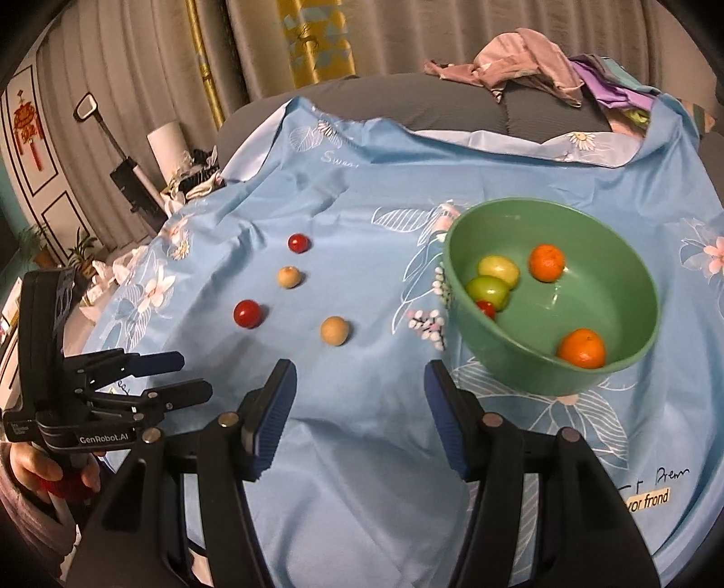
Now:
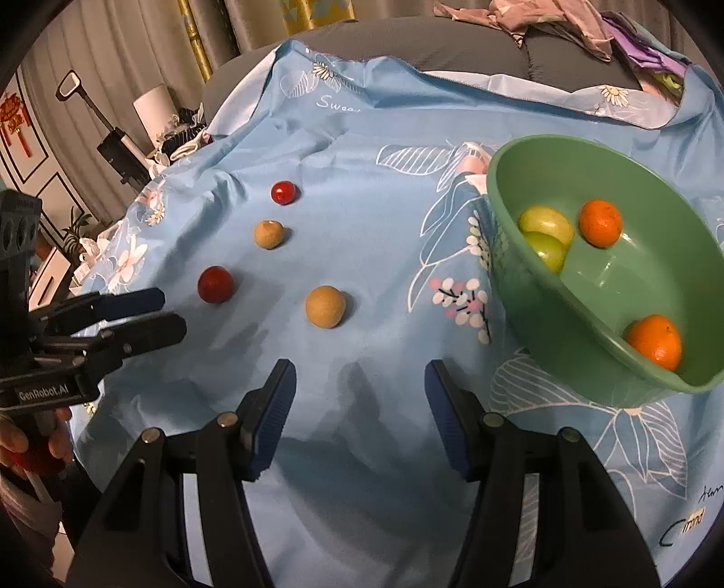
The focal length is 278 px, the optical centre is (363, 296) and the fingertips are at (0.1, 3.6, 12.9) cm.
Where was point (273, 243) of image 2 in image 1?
[292, 283]
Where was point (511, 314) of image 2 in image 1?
[463, 334]
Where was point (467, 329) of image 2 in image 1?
[428, 342]
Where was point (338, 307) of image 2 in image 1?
[343, 331]
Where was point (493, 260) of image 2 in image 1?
[452, 297]
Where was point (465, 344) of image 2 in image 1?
[427, 352]
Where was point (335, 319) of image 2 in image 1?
[342, 339]
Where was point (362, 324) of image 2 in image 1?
[360, 342]
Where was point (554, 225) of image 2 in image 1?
[502, 269]
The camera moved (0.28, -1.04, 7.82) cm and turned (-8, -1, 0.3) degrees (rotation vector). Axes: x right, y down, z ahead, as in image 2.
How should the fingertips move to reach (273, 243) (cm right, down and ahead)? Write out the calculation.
Match in image 1: (292, 283)
Lens distortion: too large to triangulate
Depth ≈ 23.3 cm
Right of the camera ≈ -8.0 cm
Down from the camera ≈ -4.7 cm
Offset = (right, down, depth) - fingertips = (-8.0, -4.7, 23.3) - (0.1, 3.6, 12.9) = (-8.1, -8.3, 10.4) cm
Between the fingers? no
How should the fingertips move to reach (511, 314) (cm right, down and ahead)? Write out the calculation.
Match in image 1: (463, 334)
Lens distortion: too large to triangulate
Depth ≈ 13.9 cm
Right of the camera ≈ 8.2 cm
Down from the camera ≈ 1.0 cm
Offset = (right, down, depth) - fingertips = (8.2, 1.0, 13.9) - (0.1, 3.6, 12.9) = (8.1, -2.6, 1.0) cm
Between the fingers? no
